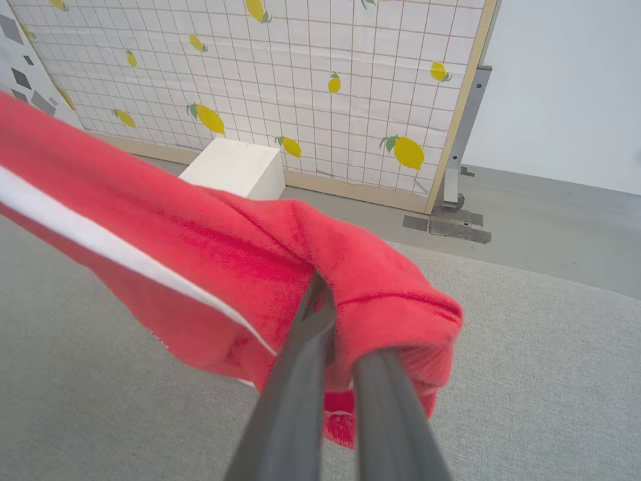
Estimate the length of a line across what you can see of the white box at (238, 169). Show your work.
True span ≈ 26.2 cm
Opposite edges: (193, 161), (283, 177)
Span in pixels = sqrt((283 - 193)^2 + (177 - 161)^2) = 91 px
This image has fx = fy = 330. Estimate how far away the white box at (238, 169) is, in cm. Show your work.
Distance from the camera = focal length * true span / span in pixels = 330 * 26.2 / 91 = 95.0 cm
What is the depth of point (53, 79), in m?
1.043
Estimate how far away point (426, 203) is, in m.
0.958
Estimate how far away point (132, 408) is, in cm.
31.8
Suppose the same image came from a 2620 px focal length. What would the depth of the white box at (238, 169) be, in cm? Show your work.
Distance from the camera = focal length * true span / span in pixels = 2620 * 26.2 / 91 = 754.3 cm
